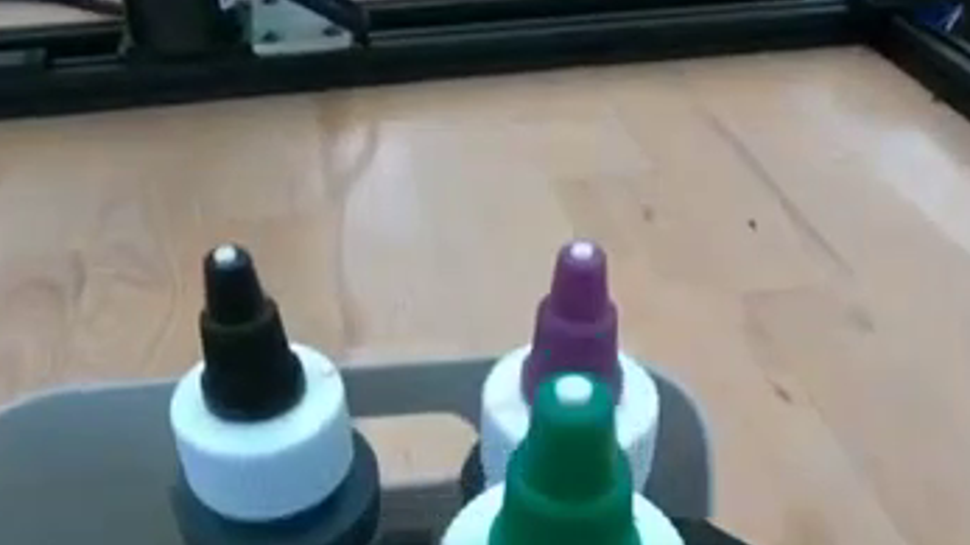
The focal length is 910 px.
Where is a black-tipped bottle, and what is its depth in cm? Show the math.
Pixel: (278, 487)
Opposite edges: (180, 473), (347, 414)
Size in the image = sqrt((347 - 180)^2 + (473 - 414)^2) = 177 px
True size: about 2.7 cm
Distance from the camera = focal length * true size / size in the image = 910 * 2.7 / 177 = 13.9 cm
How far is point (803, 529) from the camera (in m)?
0.246
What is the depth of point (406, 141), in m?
0.414
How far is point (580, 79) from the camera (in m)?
0.462
